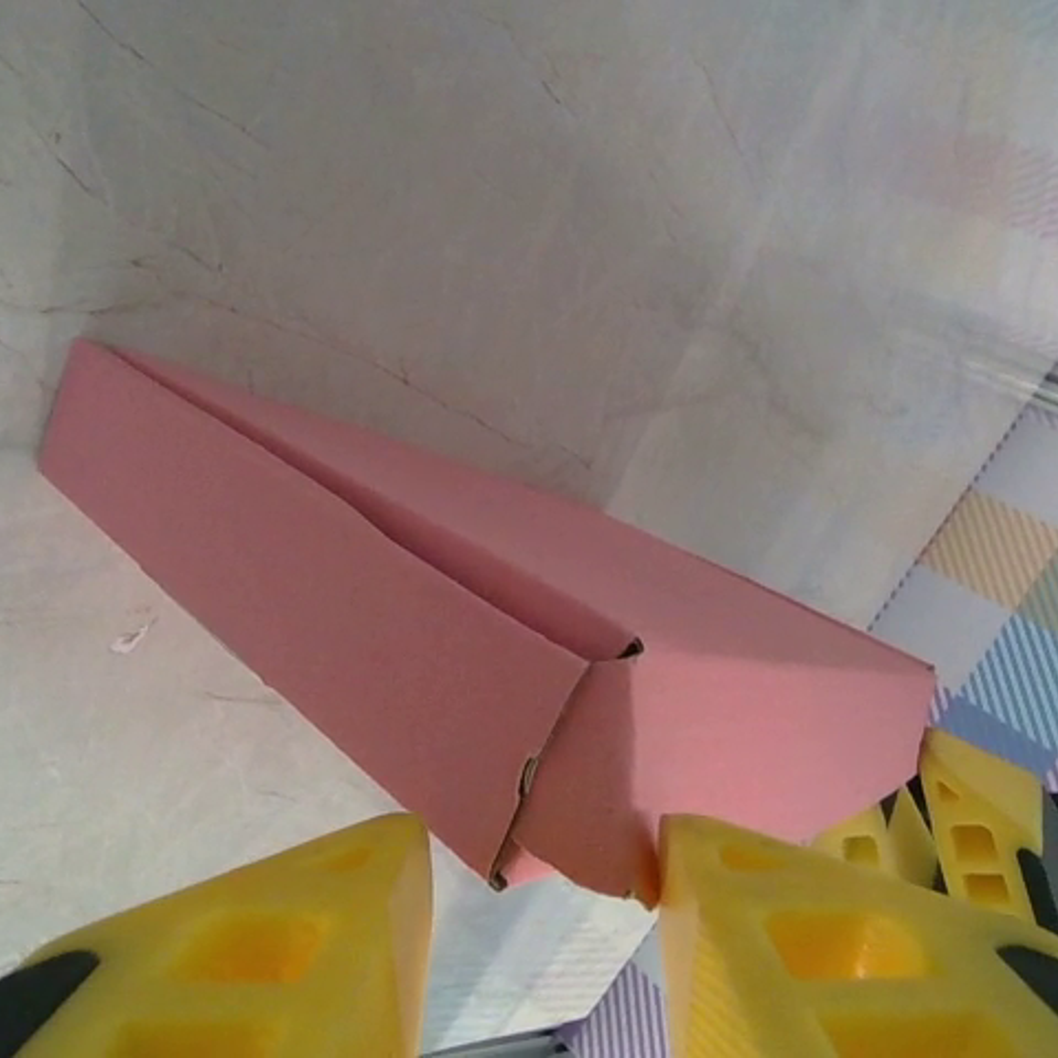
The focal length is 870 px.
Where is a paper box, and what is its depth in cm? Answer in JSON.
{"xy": [549, 677], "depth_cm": 9.2}
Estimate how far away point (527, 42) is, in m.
0.202
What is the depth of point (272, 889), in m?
0.073
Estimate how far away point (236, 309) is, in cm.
18.3
